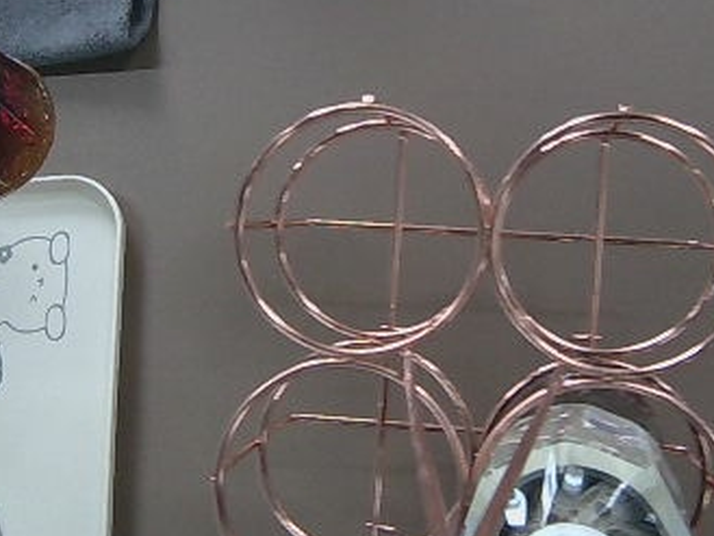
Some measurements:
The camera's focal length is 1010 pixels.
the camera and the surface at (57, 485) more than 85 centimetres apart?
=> No.
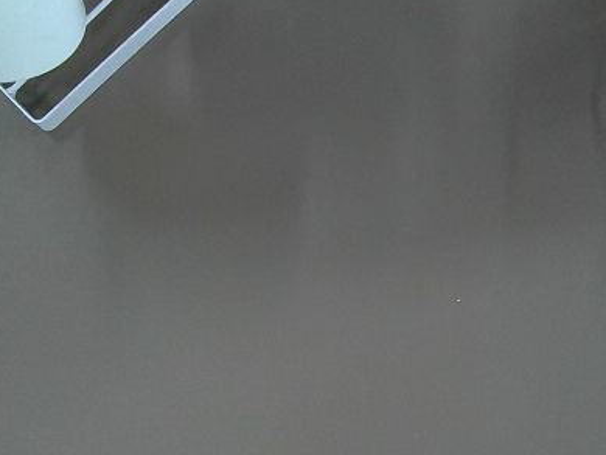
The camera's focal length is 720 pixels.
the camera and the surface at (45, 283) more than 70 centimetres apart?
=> No.
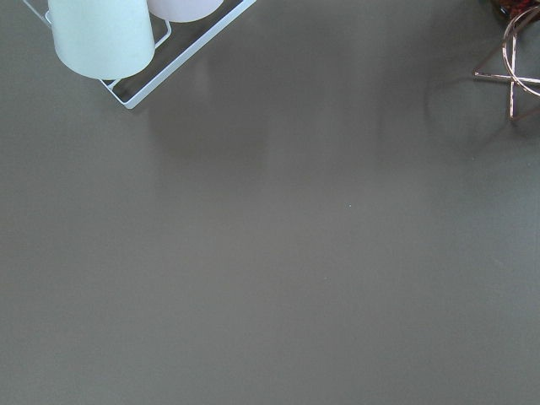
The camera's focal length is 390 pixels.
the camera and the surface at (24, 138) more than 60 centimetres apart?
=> No.
